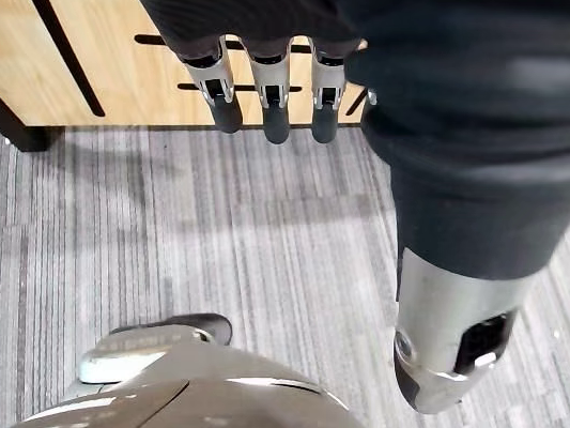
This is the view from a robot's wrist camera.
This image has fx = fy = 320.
I need to know which is nearer the camera, the point at (231, 295) or the point at (297, 402). the point at (297, 402)
What distance is the point at (5, 17) from the camera at? about 38.3 cm
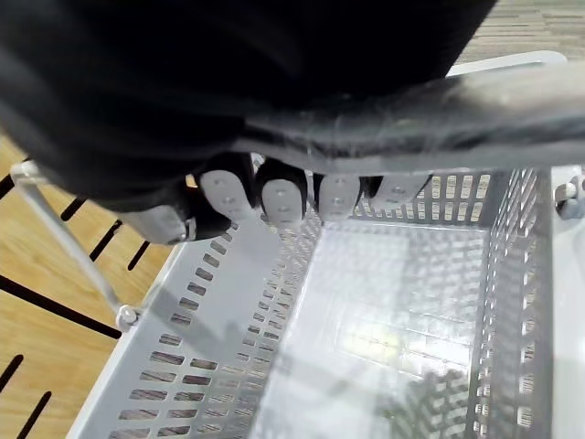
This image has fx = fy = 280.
I need to know which is nearer the camera, the point at (285, 363) or the point at (477, 332). the point at (477, 332)
What distance is the point at (208, 296) from the camera at? about 24.7 cm
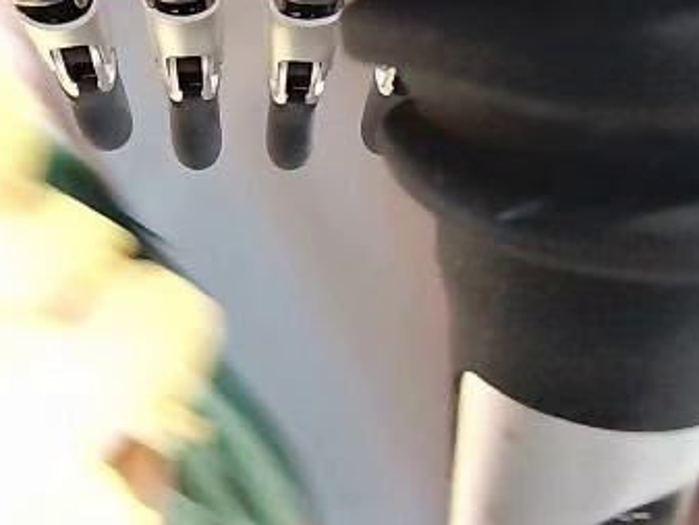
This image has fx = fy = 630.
I need to know which is nearer the camera, the point at (596, 399) or the point at (23, 7). the point at (596, 399)
What distance is the point at (592, 430) from the camera at? about 7.5 cm
